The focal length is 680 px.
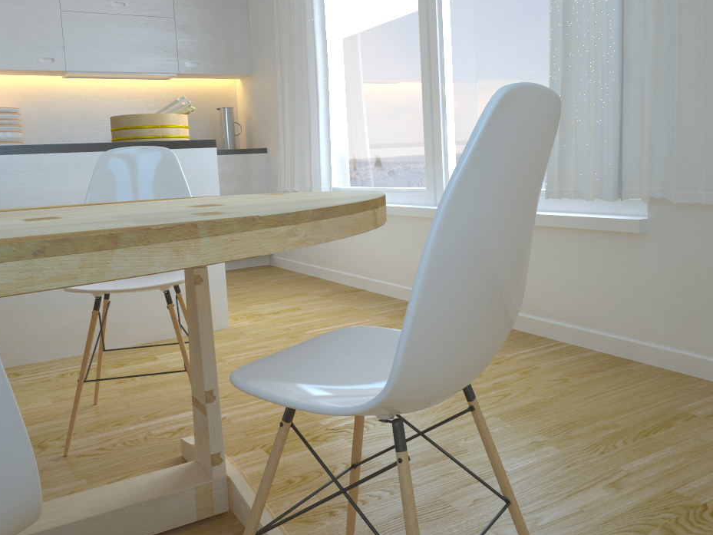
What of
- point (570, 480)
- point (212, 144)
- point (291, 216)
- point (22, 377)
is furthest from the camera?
point (212, 144)

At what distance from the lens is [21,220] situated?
1307mm

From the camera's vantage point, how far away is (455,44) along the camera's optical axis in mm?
3384

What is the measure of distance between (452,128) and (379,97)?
2.40ft

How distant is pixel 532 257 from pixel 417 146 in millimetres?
1106

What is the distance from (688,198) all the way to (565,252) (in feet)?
2.21

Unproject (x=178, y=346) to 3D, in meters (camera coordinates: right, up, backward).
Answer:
(-0.82, -0.36, -3.18)

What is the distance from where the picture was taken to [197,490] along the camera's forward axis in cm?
158

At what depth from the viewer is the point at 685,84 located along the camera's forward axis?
2.17 m

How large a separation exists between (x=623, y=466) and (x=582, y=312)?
1.11 m

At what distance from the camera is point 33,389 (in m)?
2.66

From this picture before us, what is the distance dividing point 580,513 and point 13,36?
4.67 metres

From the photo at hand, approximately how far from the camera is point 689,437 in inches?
74.5

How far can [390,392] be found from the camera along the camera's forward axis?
870mm

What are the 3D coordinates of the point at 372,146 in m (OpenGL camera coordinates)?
(0.10, 0.76, -4.19)

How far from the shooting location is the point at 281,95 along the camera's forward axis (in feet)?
16.0

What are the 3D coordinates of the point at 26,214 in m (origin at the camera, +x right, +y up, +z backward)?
(-0.73, 0.12, -1.52)

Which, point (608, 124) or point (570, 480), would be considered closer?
point (570, 480)

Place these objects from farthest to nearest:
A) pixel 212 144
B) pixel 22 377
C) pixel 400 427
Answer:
pixel 212 144 > pixel 22 377 > pixel 400 427

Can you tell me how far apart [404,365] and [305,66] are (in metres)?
3.88

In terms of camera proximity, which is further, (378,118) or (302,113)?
(302,113)

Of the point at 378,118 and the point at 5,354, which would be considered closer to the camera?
the point at 5,354

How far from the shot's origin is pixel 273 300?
412 centimetres
